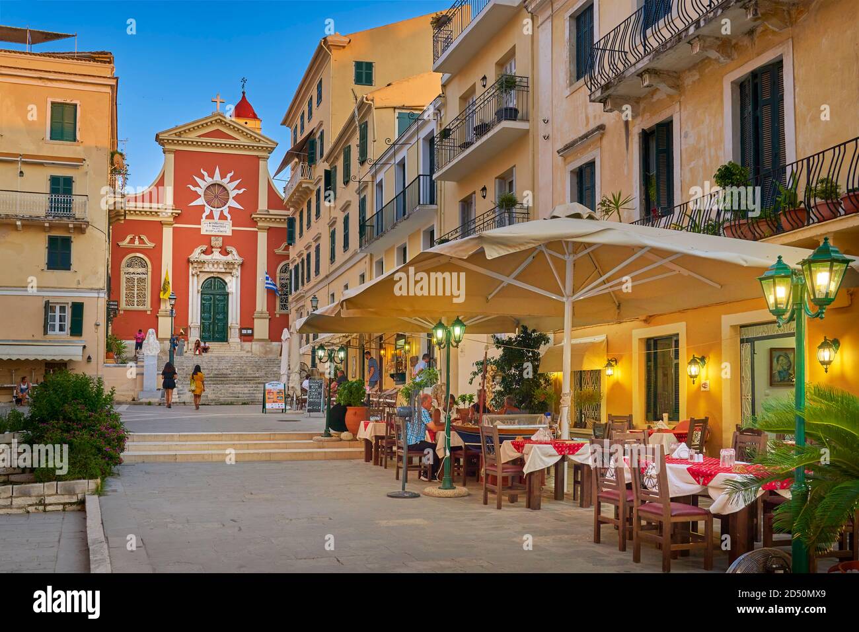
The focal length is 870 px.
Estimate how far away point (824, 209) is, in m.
10.39
